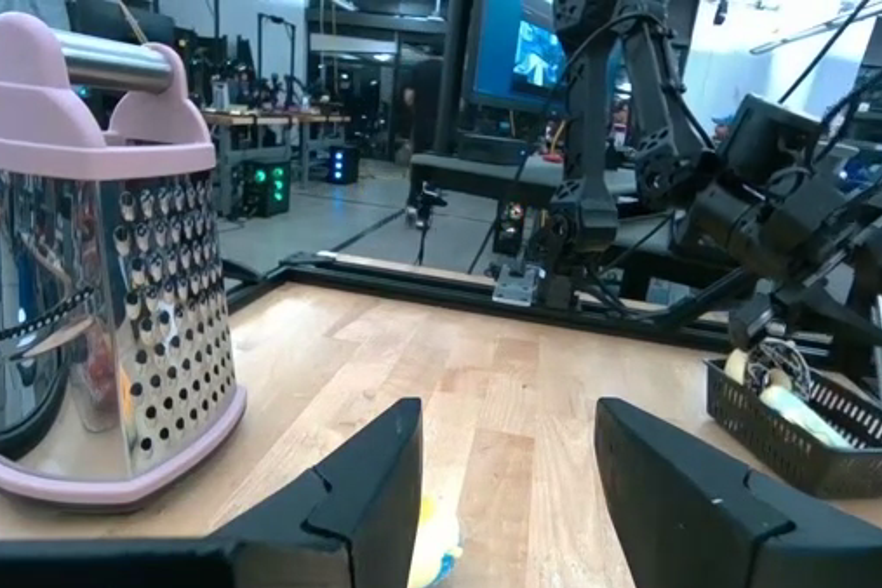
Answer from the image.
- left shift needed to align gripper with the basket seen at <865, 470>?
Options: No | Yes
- No
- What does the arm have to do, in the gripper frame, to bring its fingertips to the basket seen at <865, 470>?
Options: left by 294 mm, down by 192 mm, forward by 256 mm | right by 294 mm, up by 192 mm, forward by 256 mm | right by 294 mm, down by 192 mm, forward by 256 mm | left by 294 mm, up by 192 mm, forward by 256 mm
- right by 294 mm, down by 192 mm, forward by 256 mm
